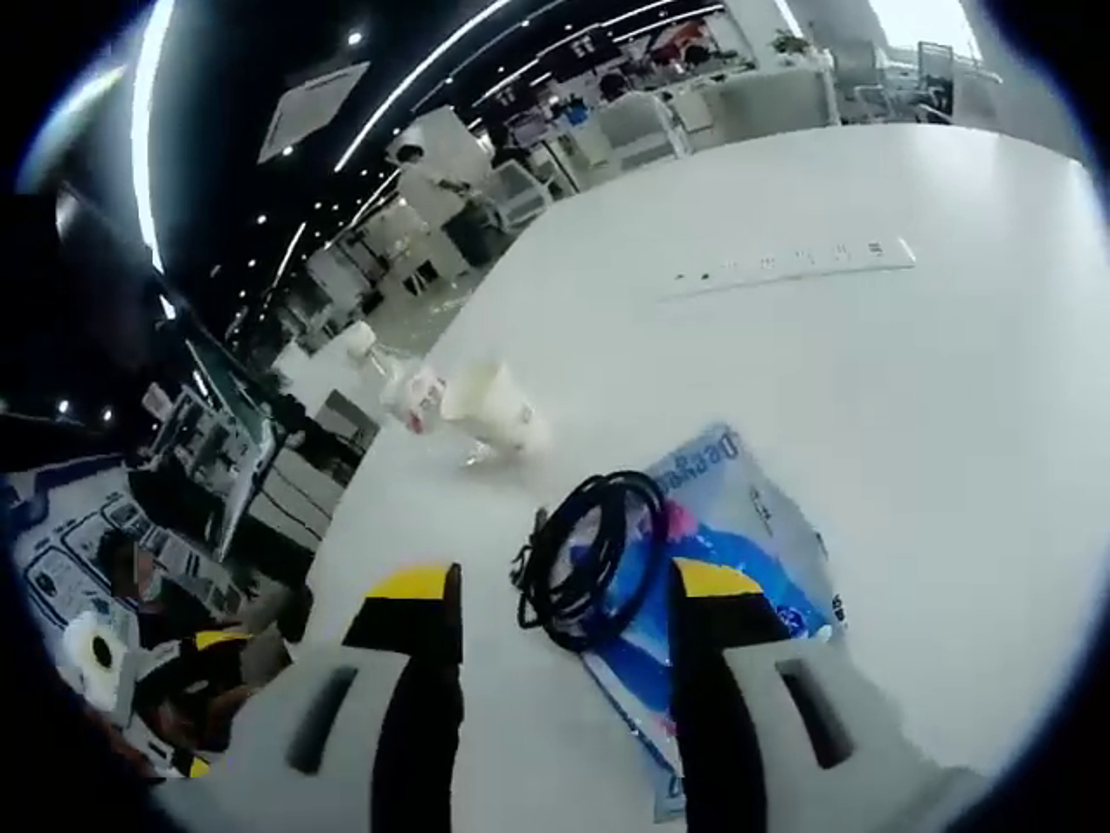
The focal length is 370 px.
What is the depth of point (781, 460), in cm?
19.8
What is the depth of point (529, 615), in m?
0.222
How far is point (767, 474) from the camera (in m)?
0.198
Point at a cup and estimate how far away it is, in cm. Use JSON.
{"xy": [483, 403], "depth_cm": 27.6}
